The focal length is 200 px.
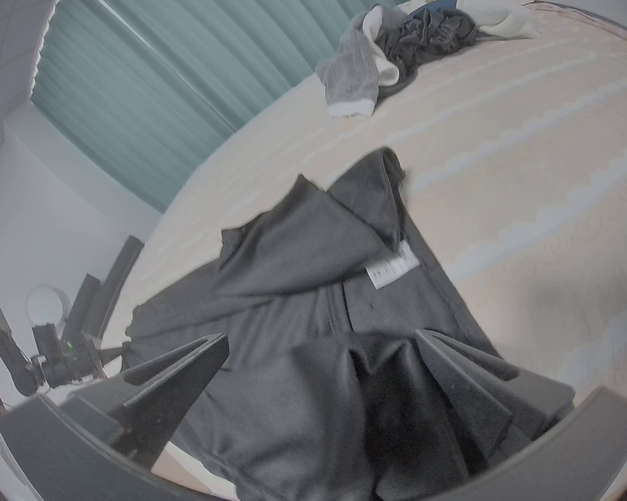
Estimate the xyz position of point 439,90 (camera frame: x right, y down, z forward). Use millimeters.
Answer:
(163, -203, 189)

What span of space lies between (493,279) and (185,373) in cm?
14.8

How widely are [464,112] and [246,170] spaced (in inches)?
16.65

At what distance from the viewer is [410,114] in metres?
0.197

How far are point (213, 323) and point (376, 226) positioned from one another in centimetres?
19.6

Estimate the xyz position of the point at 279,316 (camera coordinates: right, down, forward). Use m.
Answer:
(-0.028, 0.053, 0.160)

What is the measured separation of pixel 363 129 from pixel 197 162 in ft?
6.657

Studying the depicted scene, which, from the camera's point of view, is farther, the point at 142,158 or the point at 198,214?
the point at 142,158

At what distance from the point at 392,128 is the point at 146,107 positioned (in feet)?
6.841

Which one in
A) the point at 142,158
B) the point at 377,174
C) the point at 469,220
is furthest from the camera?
the point at 142,158

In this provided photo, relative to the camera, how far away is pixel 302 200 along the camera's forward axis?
204 mm

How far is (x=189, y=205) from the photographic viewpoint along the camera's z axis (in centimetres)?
65.1

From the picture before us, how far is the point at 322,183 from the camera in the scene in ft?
0.732

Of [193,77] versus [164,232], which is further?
[193,77]

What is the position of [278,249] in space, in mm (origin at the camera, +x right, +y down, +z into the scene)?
(-33, 0, 188)

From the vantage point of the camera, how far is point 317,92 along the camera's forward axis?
505 millimetres

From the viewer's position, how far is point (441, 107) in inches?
6.82

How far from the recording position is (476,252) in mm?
98

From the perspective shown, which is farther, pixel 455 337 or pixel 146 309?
pixel 146 309

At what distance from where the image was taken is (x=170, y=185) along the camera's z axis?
1925 millimetres

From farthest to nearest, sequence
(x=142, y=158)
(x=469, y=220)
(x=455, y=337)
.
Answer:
(x=142, y=158) > (x=469, y=220) > (x=455, y=337)

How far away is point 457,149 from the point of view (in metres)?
0.137

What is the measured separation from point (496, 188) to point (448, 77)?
23.1 cm
